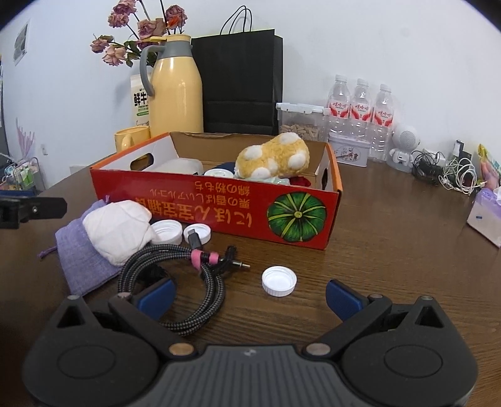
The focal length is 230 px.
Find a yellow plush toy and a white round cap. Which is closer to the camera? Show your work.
Yellow plush toy: at (284, 157), depth ≈ 28.0 cm
White round cap: at (279, 279), depth ≈ 19.8 cm
Compare the depths: 19.8 < 28.0
Closer: white round cap
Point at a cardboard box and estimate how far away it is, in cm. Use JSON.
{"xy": [282, 213], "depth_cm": 23.0}
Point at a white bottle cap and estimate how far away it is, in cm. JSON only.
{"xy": [169, 231], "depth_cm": 24.3}
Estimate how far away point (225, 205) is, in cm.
24.1
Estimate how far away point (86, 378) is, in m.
0.036
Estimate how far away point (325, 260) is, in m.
0.232
